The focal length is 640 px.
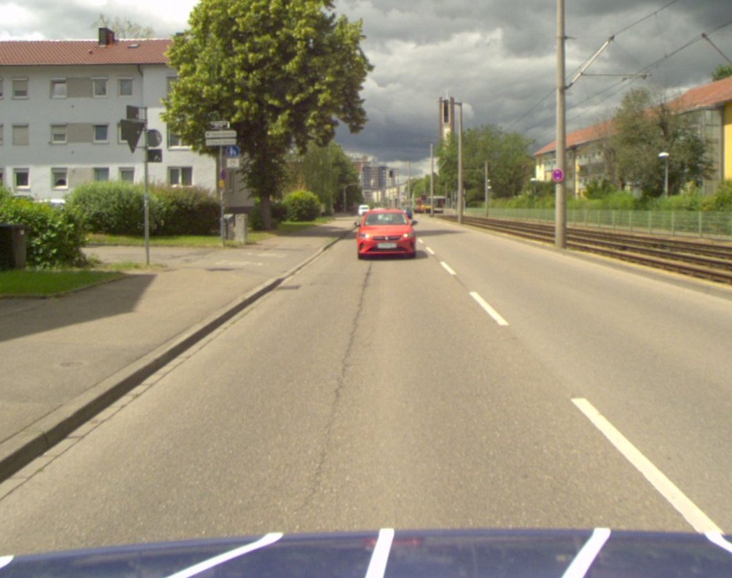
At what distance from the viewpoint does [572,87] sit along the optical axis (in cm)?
2029

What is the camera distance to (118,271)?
48.8 feet

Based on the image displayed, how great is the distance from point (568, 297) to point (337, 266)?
7.95 metres

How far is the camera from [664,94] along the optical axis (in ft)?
113

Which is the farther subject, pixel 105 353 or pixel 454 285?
pixel 454 285

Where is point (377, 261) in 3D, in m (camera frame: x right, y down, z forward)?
(0.36, -0.89, 19.02)

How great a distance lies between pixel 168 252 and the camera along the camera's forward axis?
2003cm

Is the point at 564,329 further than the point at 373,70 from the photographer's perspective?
No

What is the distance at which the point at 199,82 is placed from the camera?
28416 millimetres

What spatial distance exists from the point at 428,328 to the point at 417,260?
10.0m

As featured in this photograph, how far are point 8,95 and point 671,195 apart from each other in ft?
127

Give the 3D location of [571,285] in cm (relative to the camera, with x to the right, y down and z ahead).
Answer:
(404, -9, 1239)

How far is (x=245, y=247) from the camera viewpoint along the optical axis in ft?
73.9

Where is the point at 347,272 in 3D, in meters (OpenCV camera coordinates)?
(-0.45, -0.47, 16.14)

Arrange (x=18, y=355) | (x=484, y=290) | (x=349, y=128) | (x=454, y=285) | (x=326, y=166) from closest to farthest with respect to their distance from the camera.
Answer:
(x=18, y=355), (x=484, y=290), (x=454, y=285), (x=349, y=128), (x=326, y=166)

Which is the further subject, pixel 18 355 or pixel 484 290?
pixel 484 290

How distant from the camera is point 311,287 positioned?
13.3 metres

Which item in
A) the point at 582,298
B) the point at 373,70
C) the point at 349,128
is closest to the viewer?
the point at 582,298

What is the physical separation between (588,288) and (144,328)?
7.94 metres

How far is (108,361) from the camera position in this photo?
22.4 ft

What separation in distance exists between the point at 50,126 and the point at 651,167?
34323 mm

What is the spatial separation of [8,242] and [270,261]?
7375 millimetres

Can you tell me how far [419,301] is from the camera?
11044 mm
